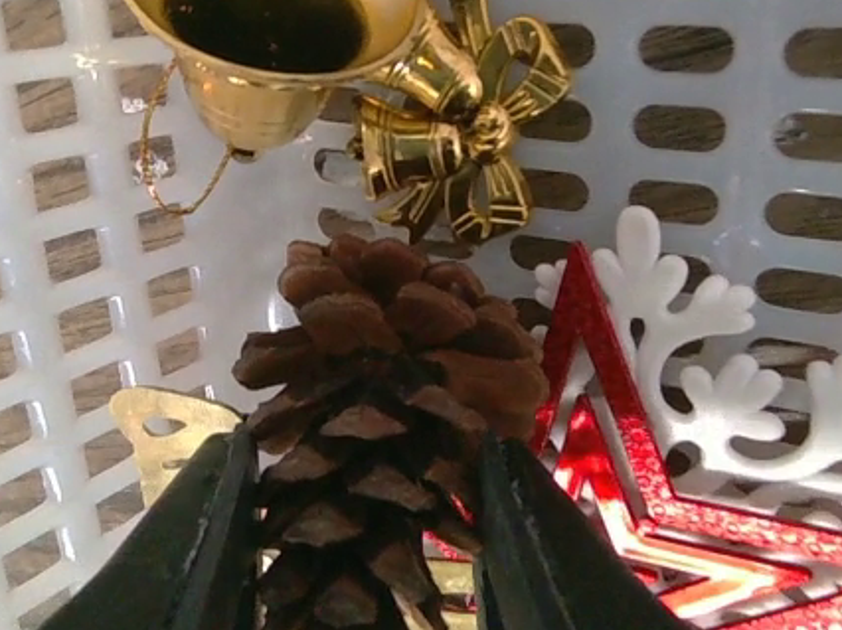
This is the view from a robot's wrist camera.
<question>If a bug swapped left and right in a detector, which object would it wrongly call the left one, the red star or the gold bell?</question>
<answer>the red star</answer>
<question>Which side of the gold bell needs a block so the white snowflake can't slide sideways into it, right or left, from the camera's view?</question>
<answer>right</answer>
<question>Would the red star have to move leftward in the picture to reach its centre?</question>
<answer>yes</answer>
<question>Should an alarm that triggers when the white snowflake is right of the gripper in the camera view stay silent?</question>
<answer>no</answer>
